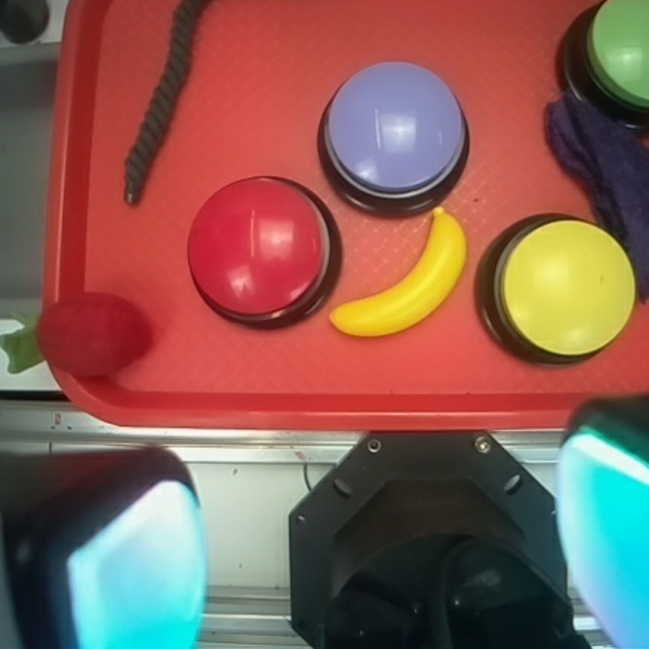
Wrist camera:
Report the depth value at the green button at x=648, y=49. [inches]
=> 10.2
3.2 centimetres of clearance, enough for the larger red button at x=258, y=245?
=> No
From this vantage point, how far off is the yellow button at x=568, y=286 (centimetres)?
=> 24.6
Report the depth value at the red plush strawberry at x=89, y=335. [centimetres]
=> 24.5
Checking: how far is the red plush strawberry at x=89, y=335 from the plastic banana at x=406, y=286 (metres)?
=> 0.166
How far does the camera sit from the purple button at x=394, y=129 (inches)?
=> 9.9
